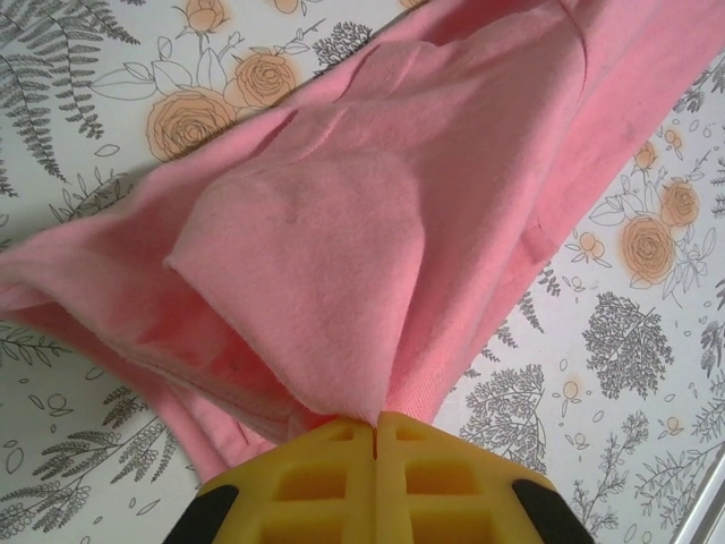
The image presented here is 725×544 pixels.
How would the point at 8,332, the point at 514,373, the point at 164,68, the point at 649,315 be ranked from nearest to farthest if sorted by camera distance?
the point at 8,332, the point at 164,68, the point at 514,373, the point at 649,315

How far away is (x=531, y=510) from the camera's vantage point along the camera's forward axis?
0.06 m

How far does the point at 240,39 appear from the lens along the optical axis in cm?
20.2

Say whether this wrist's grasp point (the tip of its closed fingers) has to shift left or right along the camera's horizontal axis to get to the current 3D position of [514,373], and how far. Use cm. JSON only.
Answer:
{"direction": "right", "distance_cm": 7.3}

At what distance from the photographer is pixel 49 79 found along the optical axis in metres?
0.18

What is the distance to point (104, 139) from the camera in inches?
7.14

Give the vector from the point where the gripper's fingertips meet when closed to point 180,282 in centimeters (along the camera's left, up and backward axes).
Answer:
(7.2, 3.1, -7.4)

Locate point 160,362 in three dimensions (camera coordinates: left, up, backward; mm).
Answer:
(73, -32, -156)

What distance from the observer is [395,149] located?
19.0 cm

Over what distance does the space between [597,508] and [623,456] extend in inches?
1.22

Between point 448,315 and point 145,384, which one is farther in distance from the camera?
point 145,384

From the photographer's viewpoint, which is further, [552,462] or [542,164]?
[552,462]

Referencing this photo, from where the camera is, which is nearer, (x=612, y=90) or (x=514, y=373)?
(x=514, y=373)

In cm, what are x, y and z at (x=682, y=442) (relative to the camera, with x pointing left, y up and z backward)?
(-17.9, -9.6, -24.8)

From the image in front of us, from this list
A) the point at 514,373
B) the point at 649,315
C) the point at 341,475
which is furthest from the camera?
the point at 649,315

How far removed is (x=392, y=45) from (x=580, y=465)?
0.23m

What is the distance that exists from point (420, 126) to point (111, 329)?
14.7 centimetres

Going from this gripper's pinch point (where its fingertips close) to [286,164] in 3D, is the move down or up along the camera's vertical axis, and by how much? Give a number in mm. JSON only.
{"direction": "up", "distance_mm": 78}

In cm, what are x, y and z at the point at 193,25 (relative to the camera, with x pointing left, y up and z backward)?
(7.8, 11.1, -19.7)

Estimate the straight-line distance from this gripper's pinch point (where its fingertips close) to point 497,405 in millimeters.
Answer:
143

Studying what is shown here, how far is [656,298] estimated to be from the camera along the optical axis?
9.99 inches

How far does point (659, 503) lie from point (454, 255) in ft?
0.68

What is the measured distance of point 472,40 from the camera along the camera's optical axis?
0.21 metres

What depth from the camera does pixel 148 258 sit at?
0.558ft

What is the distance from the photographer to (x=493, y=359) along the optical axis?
22.0 centimetres

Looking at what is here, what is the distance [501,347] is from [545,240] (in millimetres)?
58

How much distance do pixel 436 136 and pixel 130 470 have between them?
18.4 cm
